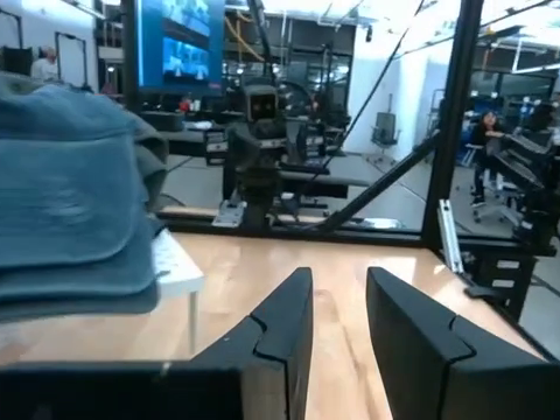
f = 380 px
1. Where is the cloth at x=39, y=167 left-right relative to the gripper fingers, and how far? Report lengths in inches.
5.5 in left
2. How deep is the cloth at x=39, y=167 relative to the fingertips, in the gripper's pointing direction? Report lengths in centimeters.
8.4 cm
